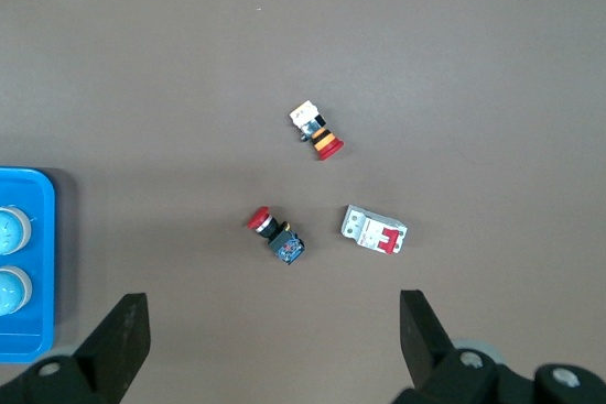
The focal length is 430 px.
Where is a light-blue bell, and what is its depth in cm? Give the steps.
Pixel: (2, 232)
Endpoints: (2, 207), (2, 254)
Apparent span = 254 - 207 = 47 px
Actual span ~ 6.2 cm
Distance from the camera = focal length * actual span / apparent span = 430 * 6.2 / 47 = 56.7 cm
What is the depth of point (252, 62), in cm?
57.7
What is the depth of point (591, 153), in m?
0.588
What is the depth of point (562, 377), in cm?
9.5
